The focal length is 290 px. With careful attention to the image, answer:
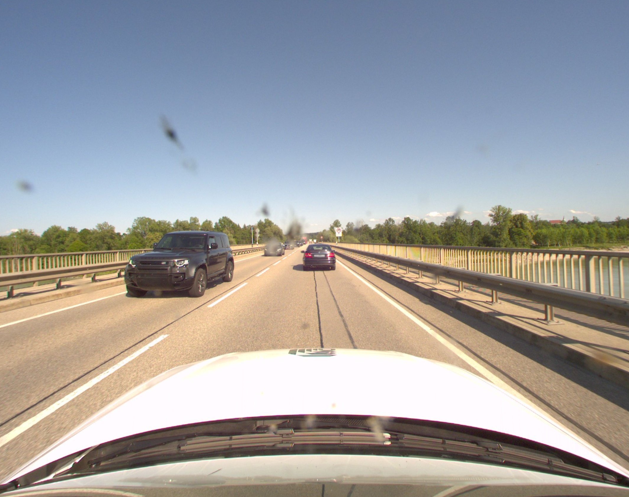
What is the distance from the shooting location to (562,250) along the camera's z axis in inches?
222

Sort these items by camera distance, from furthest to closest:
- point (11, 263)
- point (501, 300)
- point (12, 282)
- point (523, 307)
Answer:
point (11, 263)
point (12, 282)
point (501, 300)
point (523, 307)

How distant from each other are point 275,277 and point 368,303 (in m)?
6.00

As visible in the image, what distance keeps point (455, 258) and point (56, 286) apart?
12.5m

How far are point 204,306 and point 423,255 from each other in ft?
30.7

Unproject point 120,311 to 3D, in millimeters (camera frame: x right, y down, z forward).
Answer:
(-4308, 1373, 6291)

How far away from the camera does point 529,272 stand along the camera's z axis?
6.57m

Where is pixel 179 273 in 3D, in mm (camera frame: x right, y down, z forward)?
(-3679, 662, 7768)

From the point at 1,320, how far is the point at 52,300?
195 cm

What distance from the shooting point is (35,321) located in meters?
5.48

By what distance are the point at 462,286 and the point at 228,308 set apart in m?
6.17

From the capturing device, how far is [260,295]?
26.5 feet

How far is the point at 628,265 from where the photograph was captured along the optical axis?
4.54 m

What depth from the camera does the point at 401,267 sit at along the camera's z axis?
13246mm

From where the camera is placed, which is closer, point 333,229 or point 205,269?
point 205,269

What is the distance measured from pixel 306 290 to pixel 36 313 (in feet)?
20.8

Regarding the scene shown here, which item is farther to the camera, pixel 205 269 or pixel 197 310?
pixel 205 269

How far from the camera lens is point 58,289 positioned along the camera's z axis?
8.21 metres

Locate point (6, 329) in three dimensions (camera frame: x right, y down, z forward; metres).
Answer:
(-5.50, 1.43, 5.04)

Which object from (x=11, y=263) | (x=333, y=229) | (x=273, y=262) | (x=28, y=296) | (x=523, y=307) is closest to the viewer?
(x=523, y=307)

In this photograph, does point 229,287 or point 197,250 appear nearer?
point 197,250

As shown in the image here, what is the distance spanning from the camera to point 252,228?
42974 millimetres

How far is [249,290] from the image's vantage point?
29.3ft
